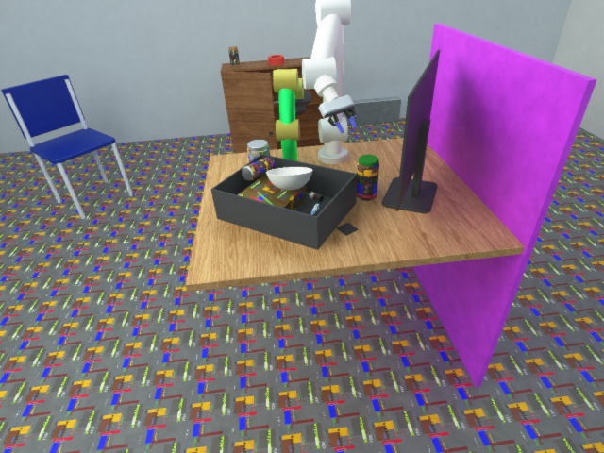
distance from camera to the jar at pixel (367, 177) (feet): 4.4
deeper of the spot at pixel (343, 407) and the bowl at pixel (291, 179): spot at pixel (343, 407)
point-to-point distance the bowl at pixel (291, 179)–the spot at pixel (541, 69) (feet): 2.5
